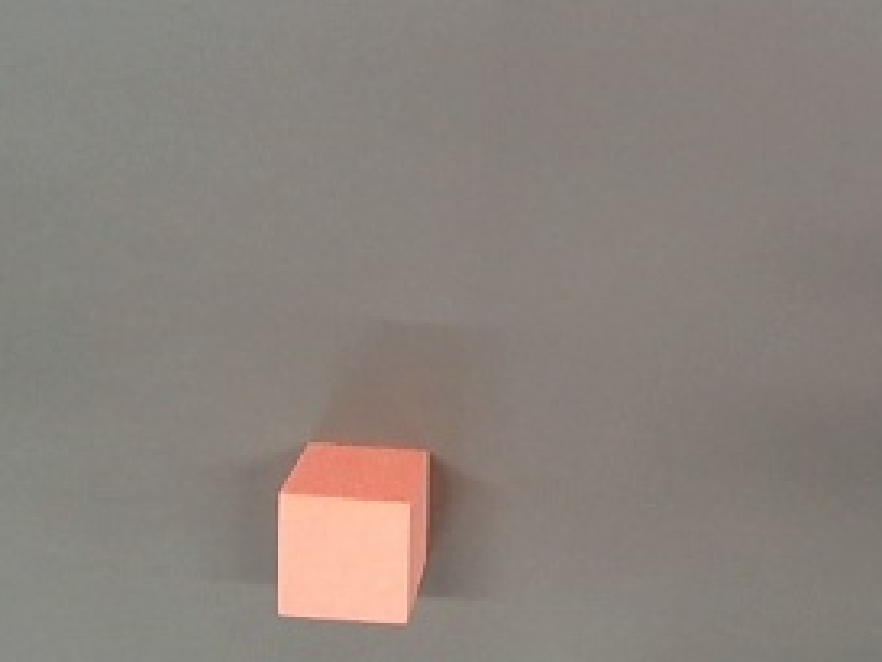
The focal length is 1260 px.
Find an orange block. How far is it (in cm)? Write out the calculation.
Pixel: (357, 505)
Opposite edges: (353, 447), (353, 618)
Apparent size = 618 - 447 = 171 px
Real size: about 8.0 cm
Distance from the camera = focal length * real size / apparent size = 1260 * 8.0 / 171 = 58.9 cm
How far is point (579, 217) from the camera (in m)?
0.587
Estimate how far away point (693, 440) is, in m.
0.618
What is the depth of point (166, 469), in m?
0.621
